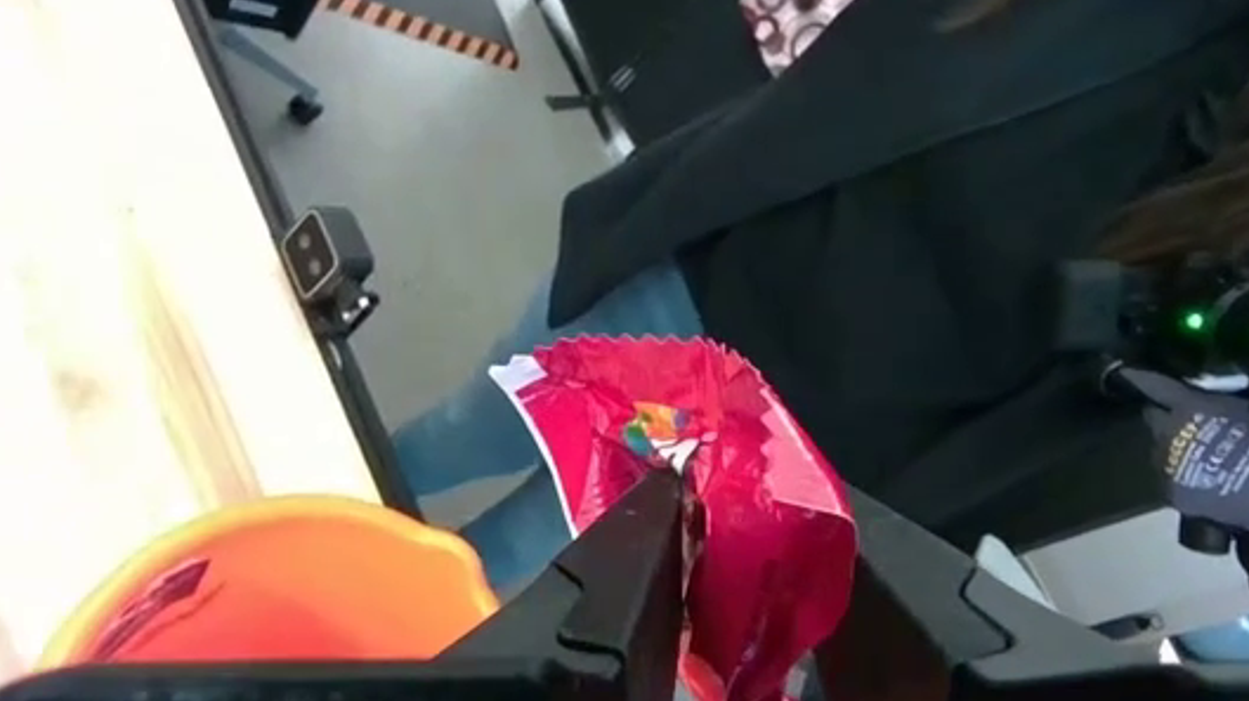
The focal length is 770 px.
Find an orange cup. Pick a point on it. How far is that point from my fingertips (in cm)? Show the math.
Where the fingertips would meet: at (743, 502), depth ≈ 11.0 cm
Orange cup: at (291, 577), depth ≈ 31.4 cm
Ahead = object depth - fingertip depth = 31.4 - 11.0 = 20.4 cm
Right of the fingertips ≈ -16.8 cm
Down from the fingertips ≈ 6.7 cm
Total distance = sqrt(ahead^2 + right^2 + down^2) = sqrt(20.4^2 + (-16.8)^2 + 6.7^2) = 27.3 cm
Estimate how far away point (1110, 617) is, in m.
3.29
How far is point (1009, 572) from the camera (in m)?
1.42
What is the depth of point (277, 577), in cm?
31.2
